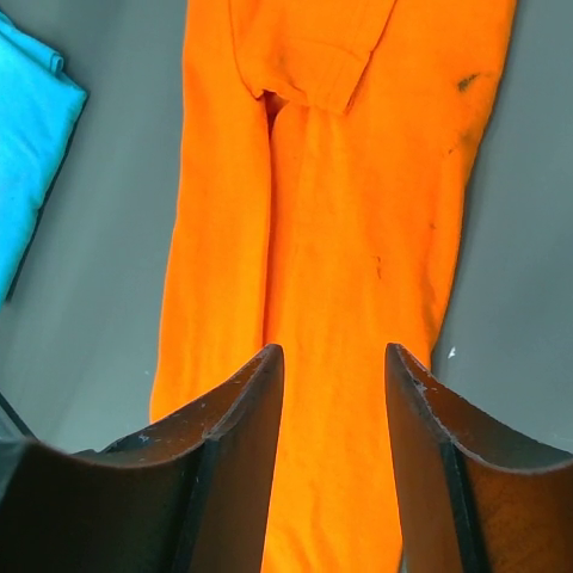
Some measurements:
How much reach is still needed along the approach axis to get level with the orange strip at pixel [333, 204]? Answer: around 13.4 centimetres
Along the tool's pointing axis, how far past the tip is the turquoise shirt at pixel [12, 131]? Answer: around 27.5 centimetres
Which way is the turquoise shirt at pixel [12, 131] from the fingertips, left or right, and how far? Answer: left by 27.7 centimetres
